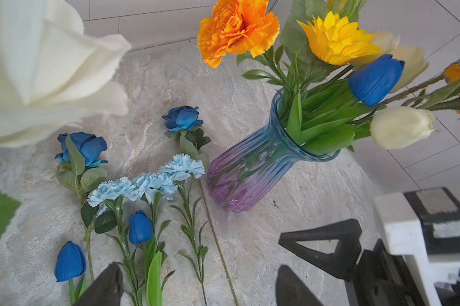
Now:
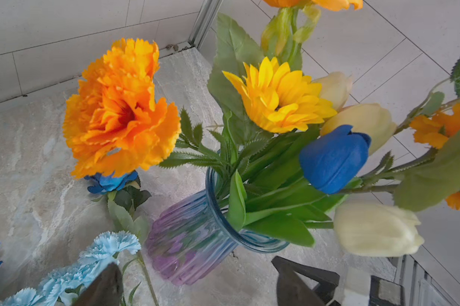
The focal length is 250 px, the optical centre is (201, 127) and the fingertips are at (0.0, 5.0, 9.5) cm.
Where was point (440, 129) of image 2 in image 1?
out of view
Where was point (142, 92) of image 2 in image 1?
[261, 6]
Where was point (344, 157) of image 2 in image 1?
[383, 73]
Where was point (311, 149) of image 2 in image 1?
[358, 72]
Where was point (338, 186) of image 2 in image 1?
[376, 96]
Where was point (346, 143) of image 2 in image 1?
[385, 64]
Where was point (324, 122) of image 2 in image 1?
[371, 55]
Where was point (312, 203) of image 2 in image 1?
[355, 121]
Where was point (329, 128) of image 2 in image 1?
[374, 58]
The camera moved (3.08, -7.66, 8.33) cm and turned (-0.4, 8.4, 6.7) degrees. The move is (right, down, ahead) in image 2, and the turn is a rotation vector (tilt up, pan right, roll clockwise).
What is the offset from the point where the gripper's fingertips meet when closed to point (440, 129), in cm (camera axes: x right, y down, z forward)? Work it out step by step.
In image 1: out of view, so can't triangulate
Estimated depth ≈ 17.2 cm
Right of the camera = (x - centre x) × depth / focal length = (440 - 201) × 17.2 / 250 = 16.4 cm
Down from the camera = (y - centre y) × depth / focal length = (129 - 127) × 17.2 / 250 = 0.1 cm
Offset = (right, down, depth) - fingertips = (16.4, 0.1, 17.2) - (0.0, 5.0, 9.5) = (16.4, -4.9, 7.7) cm
Would closing now pinch that exact spot? no
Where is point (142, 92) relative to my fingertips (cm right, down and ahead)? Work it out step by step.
In image 1: (261, 6)
Lens distortion: small, but non-square pixels can throw off triangulation
Estimated depth ≈ 11.0 cm
Right of the camera = (x - centre x) × depth / focal length = (142 - 201) × 11.0 / 250 = -2.6 cm
Down from the camera = (y - centre y) × depth / focal length = (92 - 127) × 11.0 / 250 = -1.5 cm
Offset = (right, down, depth) - fingertips = (-2.6, -1.5, 11.0) - (0.0, 5.0, 9.5) = (-2.6, -6.5, 1.5) cm
Would closing now pinch that exact spot? no
